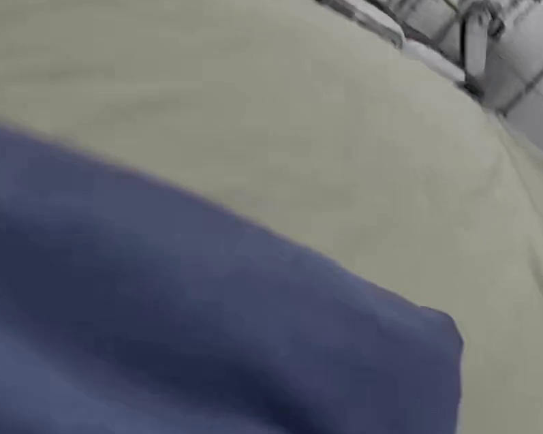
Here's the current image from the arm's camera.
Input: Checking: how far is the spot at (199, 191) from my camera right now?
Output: around 21.0 cm
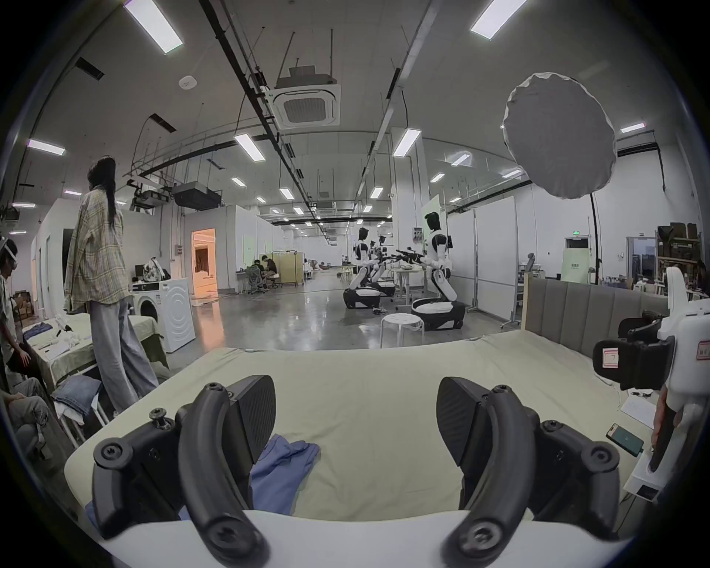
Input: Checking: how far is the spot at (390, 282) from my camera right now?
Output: around 542.8 cm
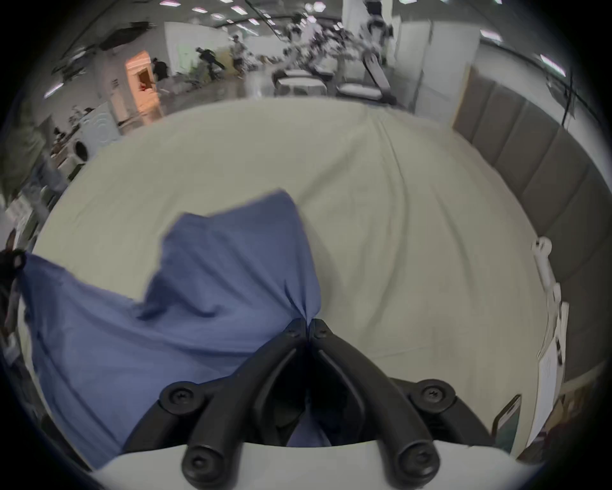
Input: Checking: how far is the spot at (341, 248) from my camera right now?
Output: around 17.9 cm
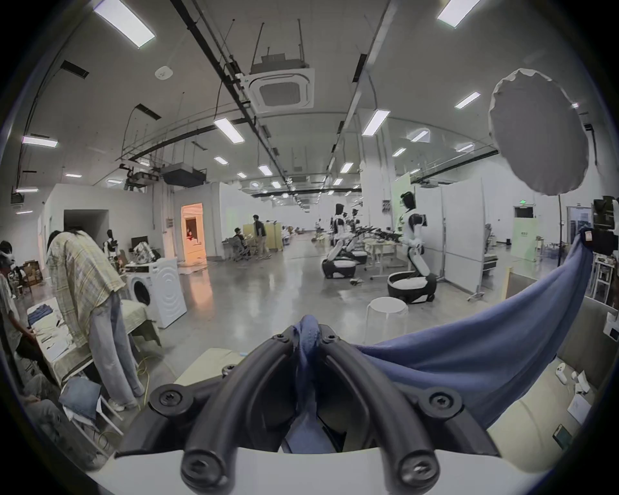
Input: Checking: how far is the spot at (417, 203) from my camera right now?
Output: around 369.5 cm
